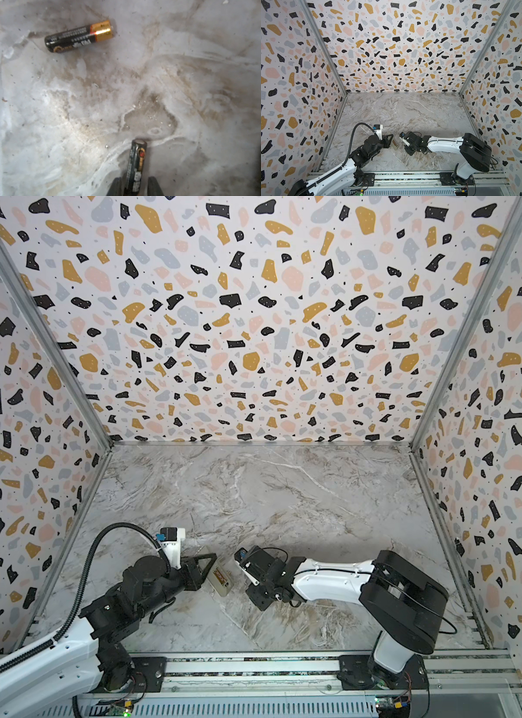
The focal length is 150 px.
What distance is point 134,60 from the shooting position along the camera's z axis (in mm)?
99

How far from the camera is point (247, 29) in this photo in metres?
0.094

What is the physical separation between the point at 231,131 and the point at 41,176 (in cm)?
13.4

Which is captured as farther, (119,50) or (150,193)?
(119,50)

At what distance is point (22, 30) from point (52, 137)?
0.242 ft

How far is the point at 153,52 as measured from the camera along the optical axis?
98mm

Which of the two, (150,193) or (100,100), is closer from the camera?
(150,193)

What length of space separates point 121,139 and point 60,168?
1.85 inches

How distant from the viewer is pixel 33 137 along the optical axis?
10.5 cm

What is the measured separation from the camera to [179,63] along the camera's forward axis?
0.097m

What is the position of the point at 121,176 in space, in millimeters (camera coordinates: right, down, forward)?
(-6, 50, 99)

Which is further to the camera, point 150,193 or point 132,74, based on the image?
point 132,74

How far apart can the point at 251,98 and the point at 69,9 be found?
0.441ft

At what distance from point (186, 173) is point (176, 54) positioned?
0.247 ft

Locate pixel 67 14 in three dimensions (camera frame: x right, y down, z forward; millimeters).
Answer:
(-43, -54, 104)

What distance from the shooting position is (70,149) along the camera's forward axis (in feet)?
0.335

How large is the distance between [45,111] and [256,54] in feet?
0.482

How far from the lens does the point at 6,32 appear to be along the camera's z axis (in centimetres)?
10.7

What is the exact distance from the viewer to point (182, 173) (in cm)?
9.6

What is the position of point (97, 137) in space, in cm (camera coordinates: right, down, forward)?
(-2.3, 2.5, 10.1)

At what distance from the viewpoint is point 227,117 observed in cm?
9.4
